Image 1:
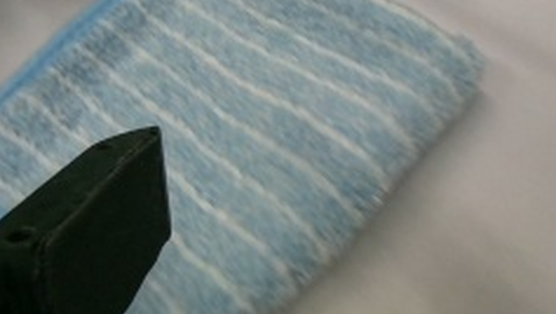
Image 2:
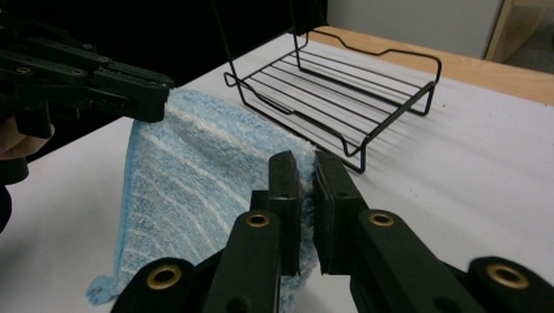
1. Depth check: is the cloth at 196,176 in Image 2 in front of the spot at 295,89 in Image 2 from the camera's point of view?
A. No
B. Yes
B.
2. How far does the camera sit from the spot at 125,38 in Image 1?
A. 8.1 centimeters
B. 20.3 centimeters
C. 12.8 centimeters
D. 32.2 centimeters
B.
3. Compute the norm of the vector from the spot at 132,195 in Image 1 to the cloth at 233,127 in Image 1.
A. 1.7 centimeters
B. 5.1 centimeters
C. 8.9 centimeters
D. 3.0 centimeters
C.
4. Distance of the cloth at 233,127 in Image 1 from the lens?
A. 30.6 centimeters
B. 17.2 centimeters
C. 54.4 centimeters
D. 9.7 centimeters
B.
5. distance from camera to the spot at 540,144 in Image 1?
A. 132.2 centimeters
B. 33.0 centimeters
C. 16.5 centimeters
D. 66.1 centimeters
C.
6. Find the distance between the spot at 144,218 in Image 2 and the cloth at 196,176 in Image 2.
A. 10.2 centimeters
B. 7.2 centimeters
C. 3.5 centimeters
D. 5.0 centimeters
D.
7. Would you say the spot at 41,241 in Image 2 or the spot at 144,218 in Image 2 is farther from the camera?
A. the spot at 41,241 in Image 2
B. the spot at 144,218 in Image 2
A.
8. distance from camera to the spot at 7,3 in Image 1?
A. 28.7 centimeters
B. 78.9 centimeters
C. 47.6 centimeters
A.
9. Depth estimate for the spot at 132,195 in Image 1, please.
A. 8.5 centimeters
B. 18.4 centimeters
A.
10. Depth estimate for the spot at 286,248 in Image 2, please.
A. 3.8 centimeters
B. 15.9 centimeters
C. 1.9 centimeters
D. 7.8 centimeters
D.
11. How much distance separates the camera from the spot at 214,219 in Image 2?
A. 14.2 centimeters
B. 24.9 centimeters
A.
